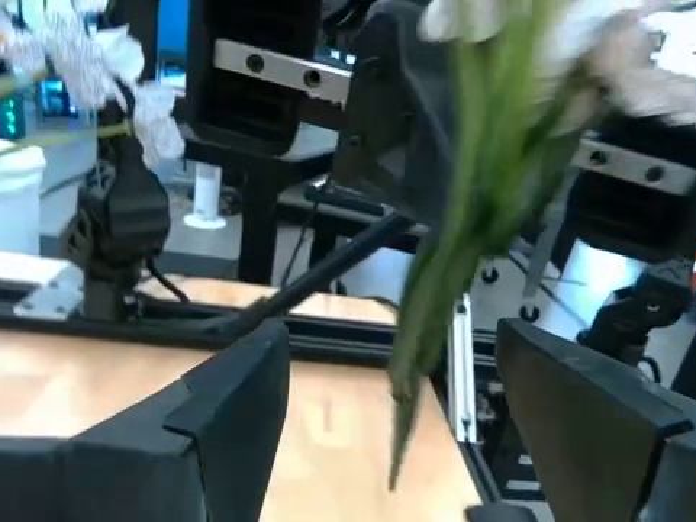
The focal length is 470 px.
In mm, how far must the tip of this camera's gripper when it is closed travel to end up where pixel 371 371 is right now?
438

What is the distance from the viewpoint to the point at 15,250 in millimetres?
2062

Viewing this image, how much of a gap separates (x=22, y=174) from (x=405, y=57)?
7.513ft

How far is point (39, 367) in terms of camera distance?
440 millimetres

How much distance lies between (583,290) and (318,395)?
3.35 meters

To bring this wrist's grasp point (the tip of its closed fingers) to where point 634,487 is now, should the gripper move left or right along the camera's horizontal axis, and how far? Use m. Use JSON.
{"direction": "right", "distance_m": 0.028}

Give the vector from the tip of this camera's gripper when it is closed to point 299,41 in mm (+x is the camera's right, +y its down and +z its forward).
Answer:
(-27, -96, 53)

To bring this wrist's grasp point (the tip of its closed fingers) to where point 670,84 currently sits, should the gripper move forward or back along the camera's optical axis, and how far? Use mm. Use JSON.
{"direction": "forward", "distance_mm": 31}

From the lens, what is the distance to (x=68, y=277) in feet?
1.81

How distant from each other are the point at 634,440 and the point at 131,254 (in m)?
0.48

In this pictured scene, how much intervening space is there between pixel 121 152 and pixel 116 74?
7.2 centimetres

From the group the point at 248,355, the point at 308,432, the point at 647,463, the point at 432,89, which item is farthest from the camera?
the point at 308,432

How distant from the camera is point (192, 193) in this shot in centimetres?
352.5

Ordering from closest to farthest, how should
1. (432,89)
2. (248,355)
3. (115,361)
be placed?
(248,355) → (432,89) → (115,361)

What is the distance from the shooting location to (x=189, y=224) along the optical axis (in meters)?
3.28

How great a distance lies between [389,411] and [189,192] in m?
3.41

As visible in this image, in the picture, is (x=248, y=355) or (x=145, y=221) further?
(x=145, y=221)

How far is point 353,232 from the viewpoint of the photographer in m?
0.93

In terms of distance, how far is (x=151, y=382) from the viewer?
44.8cm

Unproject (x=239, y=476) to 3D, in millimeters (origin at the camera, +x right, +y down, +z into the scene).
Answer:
(-17, 34, 74)

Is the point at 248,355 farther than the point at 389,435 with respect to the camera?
No

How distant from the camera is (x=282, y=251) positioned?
1.00 metres

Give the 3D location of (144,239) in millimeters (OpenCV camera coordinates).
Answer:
(-203, -21, 467)

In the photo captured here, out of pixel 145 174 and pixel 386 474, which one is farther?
pixel 145 174

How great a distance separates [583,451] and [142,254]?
0.48m

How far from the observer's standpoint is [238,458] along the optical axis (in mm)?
73

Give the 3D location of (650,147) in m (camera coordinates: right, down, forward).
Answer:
(0.106, -0.040, 0.163)
